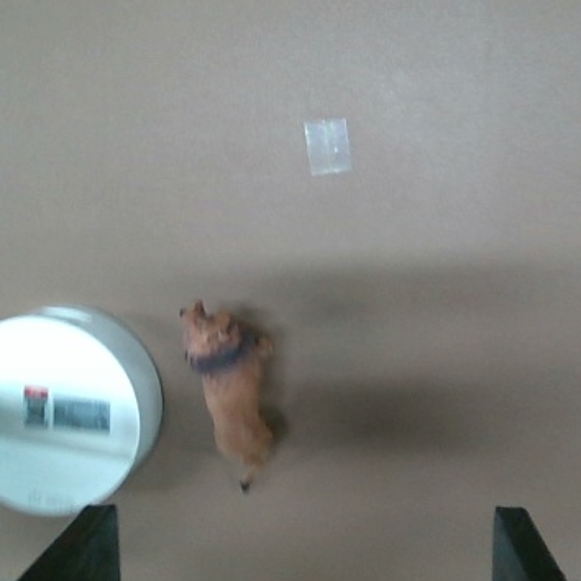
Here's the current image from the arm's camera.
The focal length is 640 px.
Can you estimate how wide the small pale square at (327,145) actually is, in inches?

1.0 in.

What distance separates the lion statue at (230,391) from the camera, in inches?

13.0 in.

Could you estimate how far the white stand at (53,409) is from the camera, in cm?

37.0 cm.

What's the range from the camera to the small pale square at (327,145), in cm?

36.1 cm.

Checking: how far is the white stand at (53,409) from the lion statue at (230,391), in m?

0.119 m.

